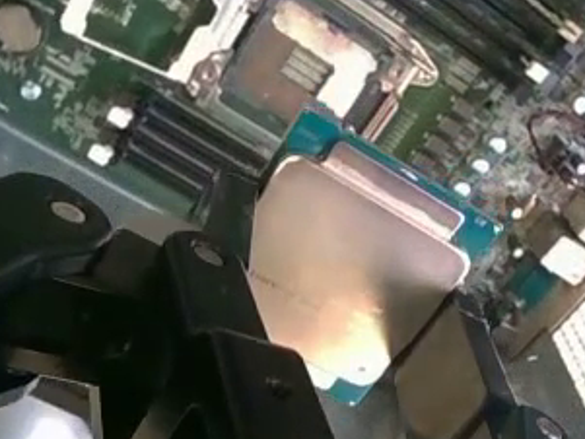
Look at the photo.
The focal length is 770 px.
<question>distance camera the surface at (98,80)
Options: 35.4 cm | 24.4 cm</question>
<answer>35.4 cm</answer>
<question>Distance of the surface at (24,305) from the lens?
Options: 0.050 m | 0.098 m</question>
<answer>0.098 m</answer>
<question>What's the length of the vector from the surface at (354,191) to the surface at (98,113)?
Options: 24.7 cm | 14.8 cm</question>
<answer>24.7 cm</answer>
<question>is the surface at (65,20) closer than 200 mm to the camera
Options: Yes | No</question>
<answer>No</answer>
